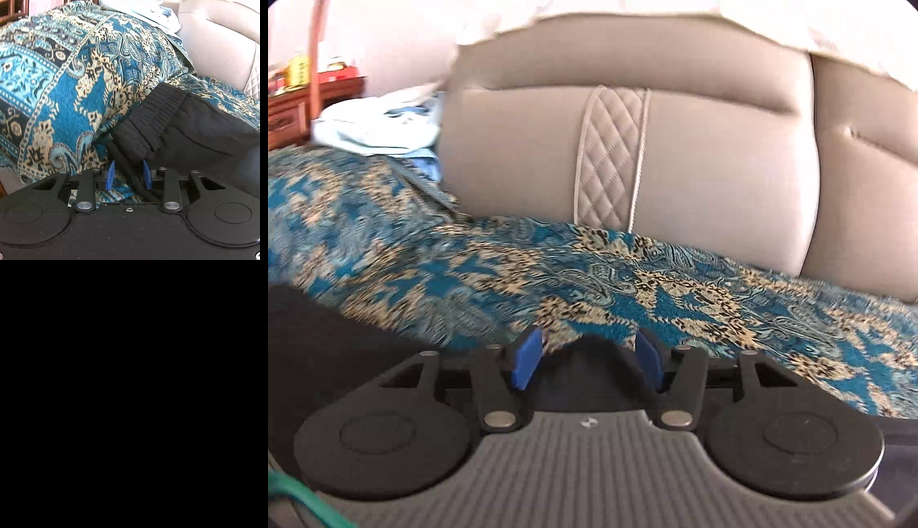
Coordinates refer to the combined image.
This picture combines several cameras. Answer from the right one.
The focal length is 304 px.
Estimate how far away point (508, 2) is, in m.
0.428
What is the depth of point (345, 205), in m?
0.332
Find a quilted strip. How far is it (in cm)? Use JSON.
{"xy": [611, 158], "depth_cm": 40.3}
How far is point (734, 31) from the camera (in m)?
0.341
